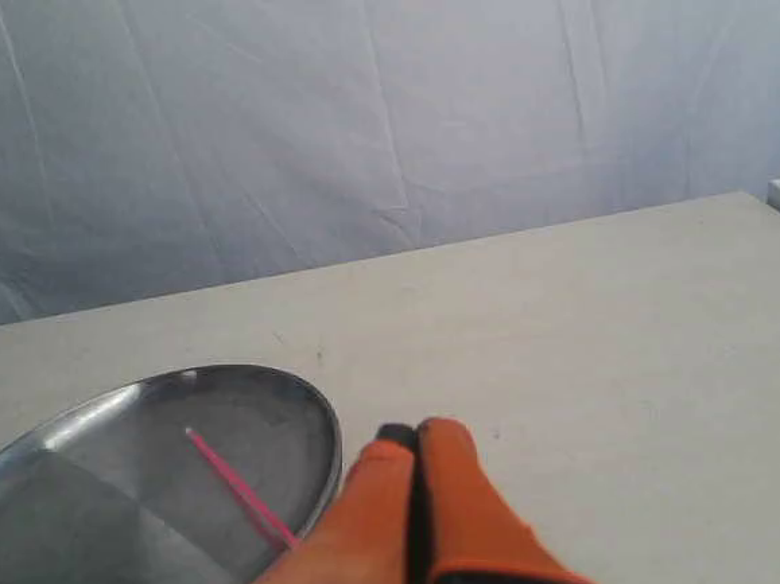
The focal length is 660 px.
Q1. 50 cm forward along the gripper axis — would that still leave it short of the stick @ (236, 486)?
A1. No

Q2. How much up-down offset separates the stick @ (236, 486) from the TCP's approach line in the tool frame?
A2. Down by 18.1 cm

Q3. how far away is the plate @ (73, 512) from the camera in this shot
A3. Around 41.5 cm

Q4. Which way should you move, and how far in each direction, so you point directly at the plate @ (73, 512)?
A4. Left by 21.2 cm / down by 19.9 cm

